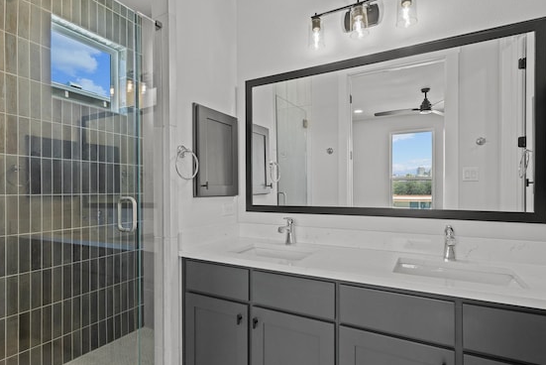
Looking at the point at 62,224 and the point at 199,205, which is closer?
the point at 62,224

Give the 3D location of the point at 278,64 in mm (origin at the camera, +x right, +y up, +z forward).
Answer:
(41, 806, 2252)

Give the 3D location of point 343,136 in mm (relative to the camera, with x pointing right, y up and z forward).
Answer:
(435, 284, 2013)

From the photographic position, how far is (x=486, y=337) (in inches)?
43.7

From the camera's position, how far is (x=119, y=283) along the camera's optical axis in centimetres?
170

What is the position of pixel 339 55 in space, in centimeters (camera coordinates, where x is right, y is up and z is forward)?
(41, 79, 204)

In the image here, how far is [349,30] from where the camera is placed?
198cm

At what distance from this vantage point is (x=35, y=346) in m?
1.55

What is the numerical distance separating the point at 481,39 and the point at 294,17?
111cm

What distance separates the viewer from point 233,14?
238cm

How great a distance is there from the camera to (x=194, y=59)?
6.50 feet

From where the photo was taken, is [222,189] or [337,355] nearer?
[337,355]

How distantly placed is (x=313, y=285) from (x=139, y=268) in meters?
0.95

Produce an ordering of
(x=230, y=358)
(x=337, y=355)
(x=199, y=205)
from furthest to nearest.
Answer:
(x=199, y=205)
(x=230, y=358)
(x=337, y=355)

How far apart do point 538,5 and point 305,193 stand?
58.7 inches

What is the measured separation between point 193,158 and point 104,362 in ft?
3.98

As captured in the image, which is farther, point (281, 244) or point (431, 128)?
point (281, 244)

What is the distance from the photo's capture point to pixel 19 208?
1.40m

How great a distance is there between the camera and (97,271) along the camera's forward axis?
1.66m

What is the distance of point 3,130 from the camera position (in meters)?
1.35

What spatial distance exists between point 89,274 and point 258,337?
920 millimetres

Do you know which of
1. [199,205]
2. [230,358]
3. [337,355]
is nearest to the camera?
[337,355]

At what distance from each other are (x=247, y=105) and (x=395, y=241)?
1.35m
